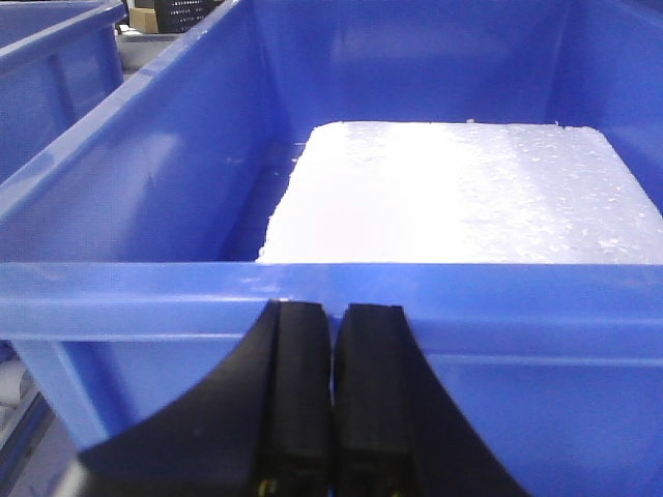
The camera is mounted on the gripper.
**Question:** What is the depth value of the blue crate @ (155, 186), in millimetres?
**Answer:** 279 mm

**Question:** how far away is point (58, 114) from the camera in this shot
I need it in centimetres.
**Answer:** 46.2 cm

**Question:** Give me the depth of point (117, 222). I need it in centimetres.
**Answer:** 23.6 cm

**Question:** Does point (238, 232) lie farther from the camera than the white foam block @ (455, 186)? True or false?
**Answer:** true

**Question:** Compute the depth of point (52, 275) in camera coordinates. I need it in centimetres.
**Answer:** 13.4 cm

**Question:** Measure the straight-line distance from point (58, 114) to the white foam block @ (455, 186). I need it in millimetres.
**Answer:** 352 mm

